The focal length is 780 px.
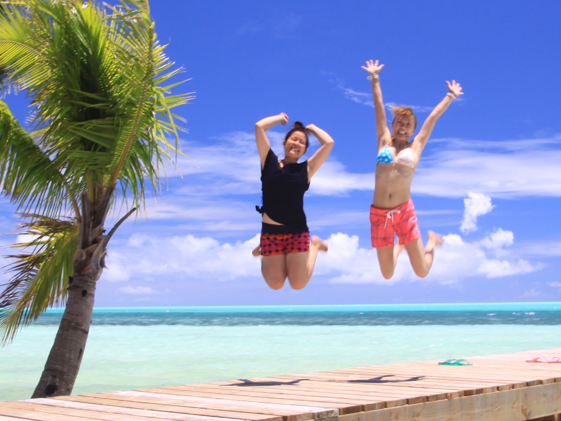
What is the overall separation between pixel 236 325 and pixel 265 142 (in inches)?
2267

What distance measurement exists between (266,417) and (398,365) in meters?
3.98

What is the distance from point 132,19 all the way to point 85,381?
1687 cm

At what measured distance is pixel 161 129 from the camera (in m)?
7.66

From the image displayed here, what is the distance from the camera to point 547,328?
168 feet

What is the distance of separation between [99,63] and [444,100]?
330cm

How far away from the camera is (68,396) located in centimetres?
630

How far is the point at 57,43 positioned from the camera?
709 cm

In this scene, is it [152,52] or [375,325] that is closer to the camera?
[152,52]

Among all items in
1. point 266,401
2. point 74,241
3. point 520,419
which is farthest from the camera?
point 74,241

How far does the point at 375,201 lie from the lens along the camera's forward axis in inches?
297

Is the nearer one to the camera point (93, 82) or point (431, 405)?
point (431, 405)

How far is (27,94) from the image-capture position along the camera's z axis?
7624 mm

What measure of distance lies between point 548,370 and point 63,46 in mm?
5492

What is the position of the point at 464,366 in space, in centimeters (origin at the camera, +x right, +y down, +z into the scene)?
(194, 165, 812)

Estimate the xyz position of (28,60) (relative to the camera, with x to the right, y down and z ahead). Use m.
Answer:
(-2.32, -1.38, 7.33)

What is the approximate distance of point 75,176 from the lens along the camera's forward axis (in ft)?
23.7

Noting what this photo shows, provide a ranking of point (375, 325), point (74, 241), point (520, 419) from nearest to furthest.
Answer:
point (520, 419) < point (74, 241) < point (375, 325)

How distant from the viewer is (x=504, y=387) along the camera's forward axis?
631 cm

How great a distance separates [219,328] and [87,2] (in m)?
50.4

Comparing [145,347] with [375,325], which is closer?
[145,347]

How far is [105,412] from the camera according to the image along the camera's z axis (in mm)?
5001

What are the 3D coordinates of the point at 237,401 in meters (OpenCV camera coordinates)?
(-0.29, 1.31, 5.36)
